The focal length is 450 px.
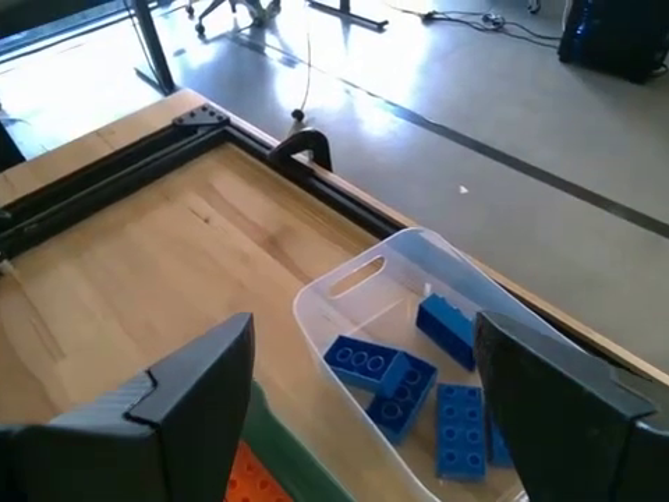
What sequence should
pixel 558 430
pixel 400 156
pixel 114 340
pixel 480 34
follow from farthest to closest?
pixel 480 34, pixel 400 156, pixel 114 340, pixel 558 430

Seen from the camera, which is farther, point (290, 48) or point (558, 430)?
point (290, 48)

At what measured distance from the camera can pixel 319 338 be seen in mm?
411

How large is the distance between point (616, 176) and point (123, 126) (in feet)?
6.197

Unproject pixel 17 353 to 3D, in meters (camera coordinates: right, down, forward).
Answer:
(-0.297, 0.096, 0.413)

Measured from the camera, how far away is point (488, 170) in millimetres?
1934

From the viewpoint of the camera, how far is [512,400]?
0.289 feet

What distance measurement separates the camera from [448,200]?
181.6cm

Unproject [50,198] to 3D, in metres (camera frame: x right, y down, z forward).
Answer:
(-0.349, -0.064, 0.545)

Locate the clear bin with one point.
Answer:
[346,285]

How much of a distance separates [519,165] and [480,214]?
1.219 feet

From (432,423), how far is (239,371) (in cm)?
30.0

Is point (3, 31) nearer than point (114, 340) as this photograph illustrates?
No

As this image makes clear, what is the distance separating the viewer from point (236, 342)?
0.088m

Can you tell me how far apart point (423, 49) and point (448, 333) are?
275.3cm

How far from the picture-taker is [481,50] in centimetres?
271.3

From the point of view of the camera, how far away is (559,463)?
0.074 metres

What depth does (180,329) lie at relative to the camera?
0.425m
